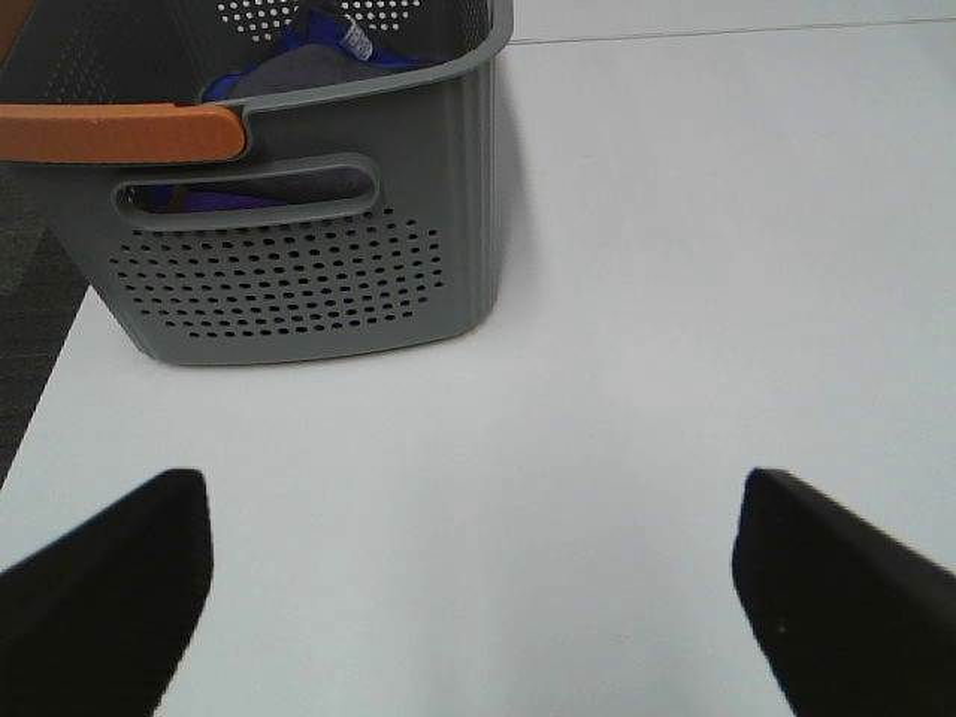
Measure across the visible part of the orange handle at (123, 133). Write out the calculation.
Actual size ≈ 2.3 cm
Edges: (123, 105), (123, 163)
Apparent size = 163 − 105 = 58 px
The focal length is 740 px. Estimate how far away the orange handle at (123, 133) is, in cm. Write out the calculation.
Depth = focal length × actual size ÷ apparent size = 740 × 2.3 ÷ 58 = 29.3 cm
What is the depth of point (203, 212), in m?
0.34
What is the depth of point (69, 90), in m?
0.43
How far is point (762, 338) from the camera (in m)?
0.43
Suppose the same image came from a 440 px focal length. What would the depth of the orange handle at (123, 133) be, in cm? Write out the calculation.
Depth = focal length × actual size ÷ apparent size = 440 × 2.3 ÷ 58 = 17.4 cm
